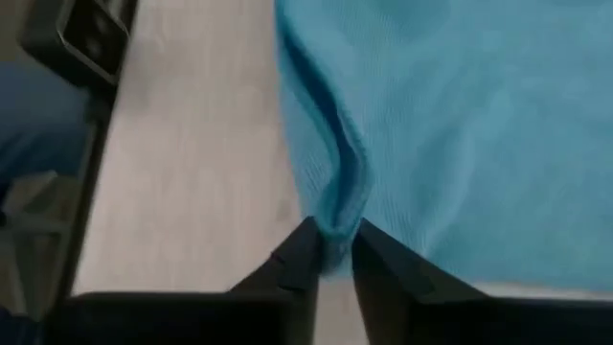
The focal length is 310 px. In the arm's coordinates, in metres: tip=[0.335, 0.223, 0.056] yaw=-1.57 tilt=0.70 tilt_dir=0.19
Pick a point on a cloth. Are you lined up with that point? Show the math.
Cloth: at (447, 92)
Spot straight below the gripper: (344, 244)
Error right in the picture ≈ 0.064 m
Error up in the picture ≈ 0.087 m
Picture right, in the arm's axes = (cos(yaw), sin(yaw)) = (cos(-1.57), sin(-1.57)) = (0.001, -1.000)
Picture up, in the arm's axes = (-sin(yaw), cos(yaw)) = (1.000, 0.001)
Move = error right · picture right + error up · picture up = 0.064 · (0.001, -1.000) + 0.087 · (1.000, 0.001) = (0.087, -0.064) m
Target = tip + move = (0.335, 0.223) + (0.087, -0.064) = (0.422, 0.159) m
Distance to move = √(0.087² + (-0.064)²) = 0.108 m
Lined up (within 0.02 m)? 0.108 ≥ 0.02, so no
